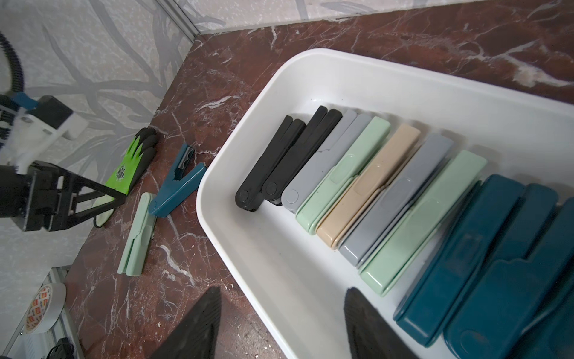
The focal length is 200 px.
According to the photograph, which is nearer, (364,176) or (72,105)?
(364,176)

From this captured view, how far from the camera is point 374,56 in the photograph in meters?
0.292

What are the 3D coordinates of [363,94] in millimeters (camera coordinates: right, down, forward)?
(99, -96, 239)

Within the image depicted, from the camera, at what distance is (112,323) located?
0.365 m

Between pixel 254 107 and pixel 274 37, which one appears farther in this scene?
pixel 274 37

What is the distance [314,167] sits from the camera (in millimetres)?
246

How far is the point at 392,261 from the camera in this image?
0.179 metres

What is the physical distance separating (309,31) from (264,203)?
1.006 feet

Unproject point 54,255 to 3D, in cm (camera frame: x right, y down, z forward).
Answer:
(-59.6, 18.5, 53.0)

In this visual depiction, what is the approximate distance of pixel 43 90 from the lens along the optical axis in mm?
438

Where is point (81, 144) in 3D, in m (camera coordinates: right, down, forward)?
(-0.503, -0.087, 0.510)

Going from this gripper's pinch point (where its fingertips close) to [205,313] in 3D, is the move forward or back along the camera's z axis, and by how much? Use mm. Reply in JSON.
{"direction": "back", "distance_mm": 19}

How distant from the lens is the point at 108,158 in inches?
22.07

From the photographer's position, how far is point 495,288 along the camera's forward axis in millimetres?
151

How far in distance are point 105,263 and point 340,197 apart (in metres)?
0.512

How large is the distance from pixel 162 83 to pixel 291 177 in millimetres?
578

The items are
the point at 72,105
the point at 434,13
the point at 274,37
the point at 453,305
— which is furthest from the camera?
the point at 72,105

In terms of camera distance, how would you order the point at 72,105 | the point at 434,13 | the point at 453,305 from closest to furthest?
the point at 453,305 < the point at 434,13 < the point at 72,105

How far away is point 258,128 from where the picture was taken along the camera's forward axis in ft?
0.922

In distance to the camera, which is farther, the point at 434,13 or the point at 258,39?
the point at 258,39

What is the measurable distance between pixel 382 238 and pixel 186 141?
0.412 meters

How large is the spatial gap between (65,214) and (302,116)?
32.5cm

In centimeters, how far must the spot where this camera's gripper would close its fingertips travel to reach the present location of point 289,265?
16.3

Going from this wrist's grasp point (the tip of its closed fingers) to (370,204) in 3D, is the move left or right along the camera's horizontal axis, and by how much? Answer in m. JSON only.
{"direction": "right", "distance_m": 0.090}

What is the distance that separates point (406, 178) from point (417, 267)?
8.0cm

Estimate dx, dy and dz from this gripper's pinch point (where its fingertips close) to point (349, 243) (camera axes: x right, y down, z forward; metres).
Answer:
(0.069, 0.008, 0.104)

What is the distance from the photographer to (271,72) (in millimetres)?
384
